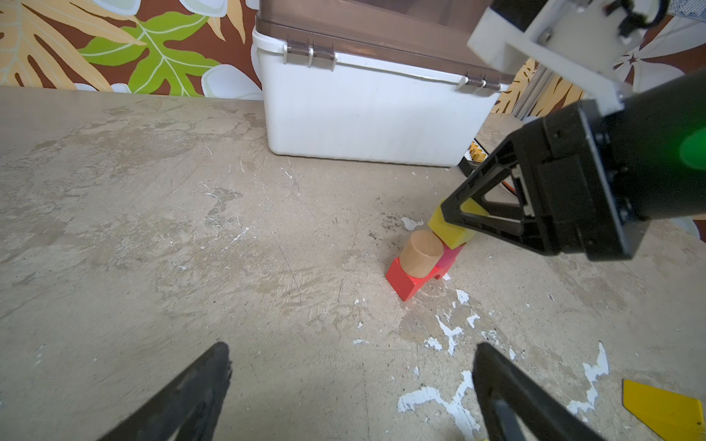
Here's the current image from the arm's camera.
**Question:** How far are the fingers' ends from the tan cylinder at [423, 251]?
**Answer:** Around 12.5 centimeters to the tan cylinder at [423, 251].

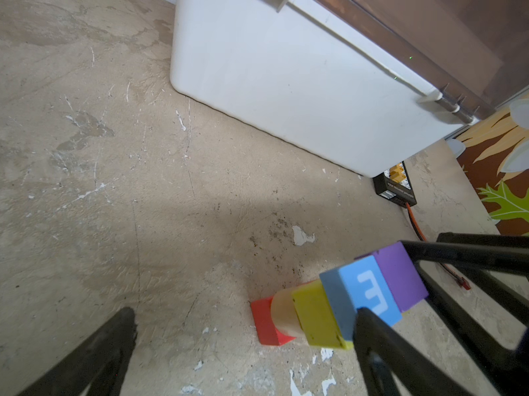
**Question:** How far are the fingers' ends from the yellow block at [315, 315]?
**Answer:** Around 4.9 centimeters to the yellow block at [315, 315].

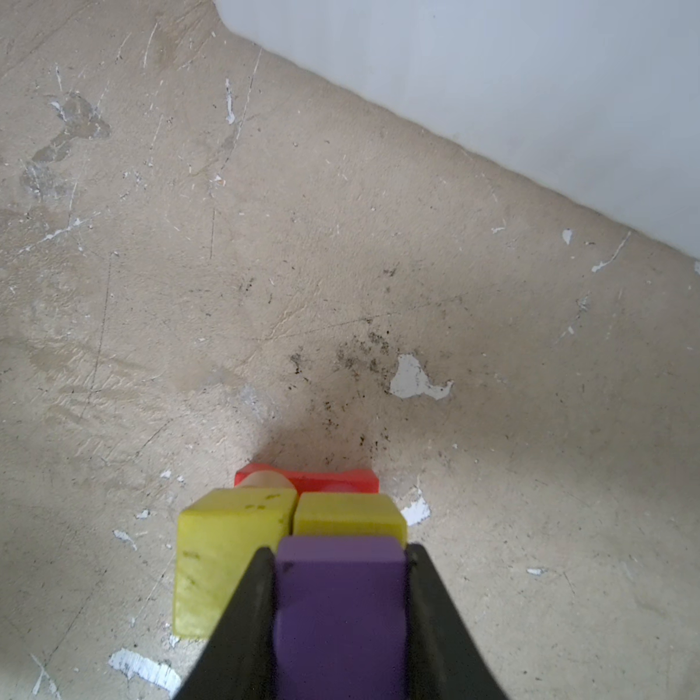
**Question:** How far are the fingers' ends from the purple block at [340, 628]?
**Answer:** Around 1.5 centimeters to the purple block at [340, 628].

